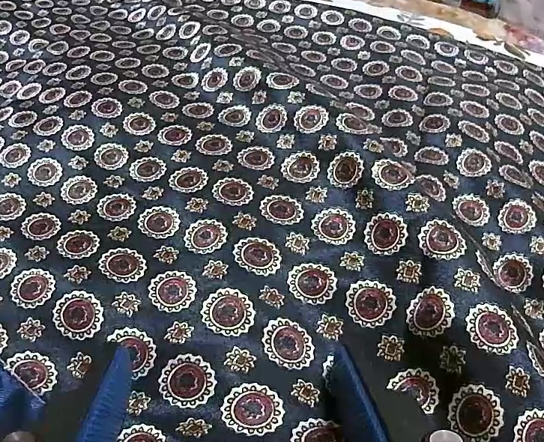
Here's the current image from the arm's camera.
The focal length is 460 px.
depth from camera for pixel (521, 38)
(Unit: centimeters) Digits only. 112.8
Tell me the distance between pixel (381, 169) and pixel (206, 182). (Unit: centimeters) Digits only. 6.8
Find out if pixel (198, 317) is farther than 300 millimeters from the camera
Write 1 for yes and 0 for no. 0
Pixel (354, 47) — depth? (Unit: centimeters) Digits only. 26.7
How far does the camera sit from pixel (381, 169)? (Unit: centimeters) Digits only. 17.7
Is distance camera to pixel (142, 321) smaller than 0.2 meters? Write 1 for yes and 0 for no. 1
